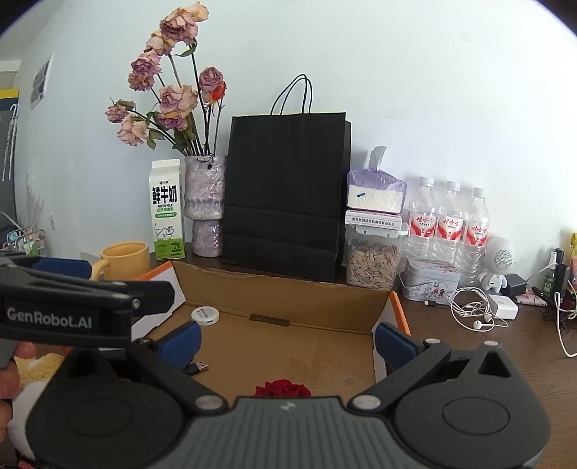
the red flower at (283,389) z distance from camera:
0.213 meters
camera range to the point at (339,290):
0.339 meters
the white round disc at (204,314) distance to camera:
0.362 meters
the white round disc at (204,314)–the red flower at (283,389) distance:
0.190 meters
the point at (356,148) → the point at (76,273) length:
0.548 meters
